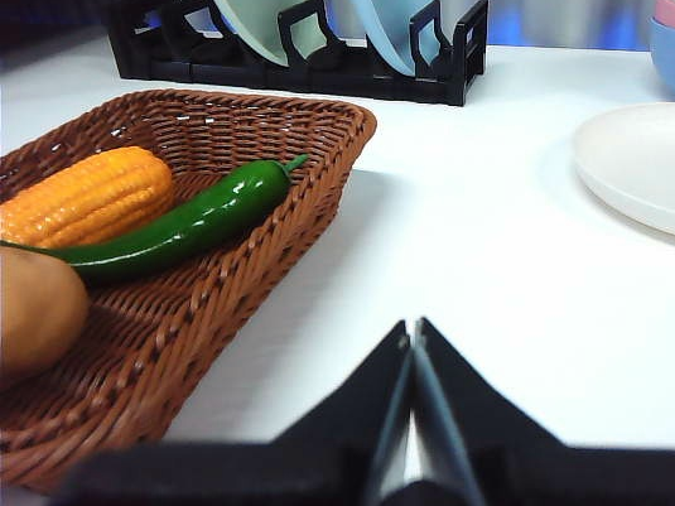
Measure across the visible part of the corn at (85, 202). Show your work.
Real size ~ 4.4 cm
Endpoints: (70, 167), (101, 241)
Size in the image = sqrt((101 - 70)**2 + (241 - 167)**2) = 80 px
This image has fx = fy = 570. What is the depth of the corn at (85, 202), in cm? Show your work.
Depth = focal length * real size / size in the image = 570 * 4.4 / 80 = 31.4 cm
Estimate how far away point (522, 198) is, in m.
0.403
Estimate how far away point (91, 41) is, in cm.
78.6
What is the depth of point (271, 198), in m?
0.331
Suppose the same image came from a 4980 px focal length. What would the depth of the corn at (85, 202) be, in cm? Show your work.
Depth = focal length * real size / size in the image = 4980 * 4.4 / 80 = 273.9 cm
